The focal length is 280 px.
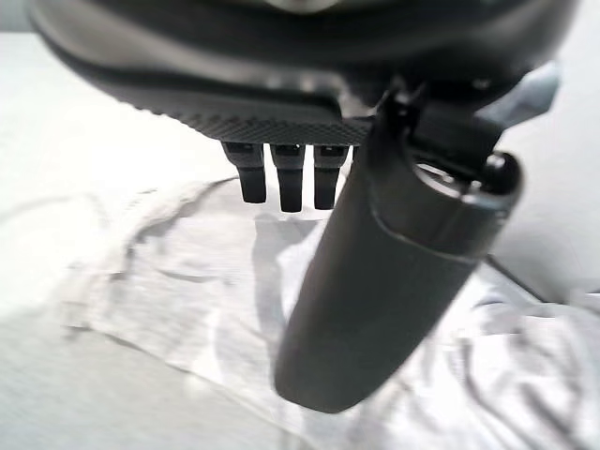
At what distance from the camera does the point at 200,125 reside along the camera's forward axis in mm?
68

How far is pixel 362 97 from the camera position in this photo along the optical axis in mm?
55

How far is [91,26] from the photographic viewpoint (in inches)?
1.77

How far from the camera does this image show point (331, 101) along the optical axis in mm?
56

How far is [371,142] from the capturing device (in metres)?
0.062

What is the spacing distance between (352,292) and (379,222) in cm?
2.2

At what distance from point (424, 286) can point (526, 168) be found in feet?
1.317

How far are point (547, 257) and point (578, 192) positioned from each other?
3.46 inches

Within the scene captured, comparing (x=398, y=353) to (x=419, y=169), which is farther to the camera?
(x=398, y=353)

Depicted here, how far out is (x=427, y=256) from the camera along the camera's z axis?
0.064 m

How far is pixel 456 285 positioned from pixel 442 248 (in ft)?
0.050

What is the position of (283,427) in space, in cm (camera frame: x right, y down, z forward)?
(-2.1, 13.2, 19.7)

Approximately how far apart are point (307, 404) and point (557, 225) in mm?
407

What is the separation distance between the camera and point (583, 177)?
0.332 m

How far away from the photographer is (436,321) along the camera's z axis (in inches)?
3.20

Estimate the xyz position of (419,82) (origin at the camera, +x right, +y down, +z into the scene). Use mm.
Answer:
(19, -28, 51)

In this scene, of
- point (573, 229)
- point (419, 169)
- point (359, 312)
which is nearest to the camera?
point (419, 169)

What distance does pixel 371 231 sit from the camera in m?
0.066

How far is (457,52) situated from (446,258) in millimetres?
39

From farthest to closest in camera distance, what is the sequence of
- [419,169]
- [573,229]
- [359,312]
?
[573,229]
[359,312]
[419,169]

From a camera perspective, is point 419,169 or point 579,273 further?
point 579,273

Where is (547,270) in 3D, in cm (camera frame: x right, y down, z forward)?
(31.1, 4.6, 37.7)

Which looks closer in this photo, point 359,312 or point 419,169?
point 419,169
